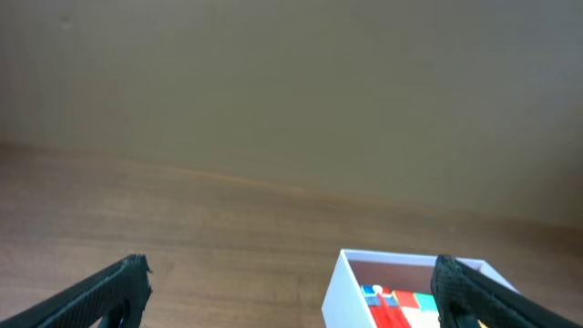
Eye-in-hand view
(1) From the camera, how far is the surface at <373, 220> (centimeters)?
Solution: about 59.0 centimeters
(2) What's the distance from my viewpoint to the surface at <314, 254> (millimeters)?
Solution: about 457 millimeters
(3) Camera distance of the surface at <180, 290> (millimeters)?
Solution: about 344 millimeters
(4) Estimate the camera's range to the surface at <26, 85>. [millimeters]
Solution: about 544 millimeters
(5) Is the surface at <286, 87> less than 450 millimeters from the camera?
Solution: nope
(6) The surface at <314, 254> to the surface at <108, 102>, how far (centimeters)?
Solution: about 47.9 centimeters
